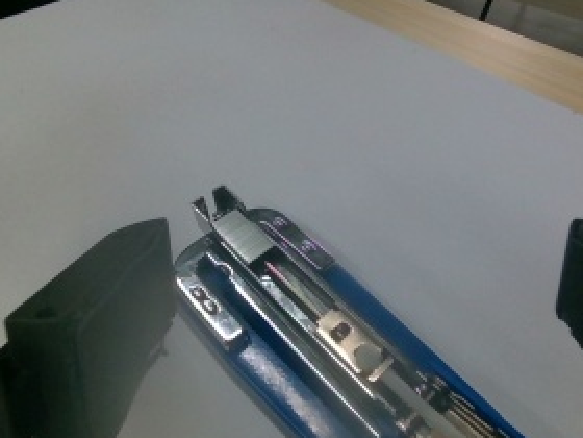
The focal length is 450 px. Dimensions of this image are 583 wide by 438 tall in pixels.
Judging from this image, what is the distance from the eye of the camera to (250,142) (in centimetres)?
25.5

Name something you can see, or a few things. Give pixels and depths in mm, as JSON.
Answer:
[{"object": "stapler", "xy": [300, 320], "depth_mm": 145}]

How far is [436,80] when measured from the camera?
27.9 centimetres

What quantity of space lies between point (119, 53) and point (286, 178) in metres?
0.189

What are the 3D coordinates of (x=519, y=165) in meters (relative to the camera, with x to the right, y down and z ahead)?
(0.117, -0.027, 0.223)

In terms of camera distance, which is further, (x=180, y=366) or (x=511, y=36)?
(x=511, y=36)

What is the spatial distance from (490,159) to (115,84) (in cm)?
24.2

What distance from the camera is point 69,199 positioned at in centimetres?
23.7

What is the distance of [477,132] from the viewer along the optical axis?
243mm

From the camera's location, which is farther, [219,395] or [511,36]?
[511,36]

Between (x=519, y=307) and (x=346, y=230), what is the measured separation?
7.9cm

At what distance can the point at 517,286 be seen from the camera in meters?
0.178

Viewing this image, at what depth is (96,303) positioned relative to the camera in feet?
0.222

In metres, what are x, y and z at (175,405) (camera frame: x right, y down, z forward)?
(-0.040, 0.065, 0.162)

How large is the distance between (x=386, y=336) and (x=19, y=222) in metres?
0.188

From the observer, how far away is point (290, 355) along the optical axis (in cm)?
15.2

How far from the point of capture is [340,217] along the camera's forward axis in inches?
8.33

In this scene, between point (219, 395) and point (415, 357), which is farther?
point (219, 395)
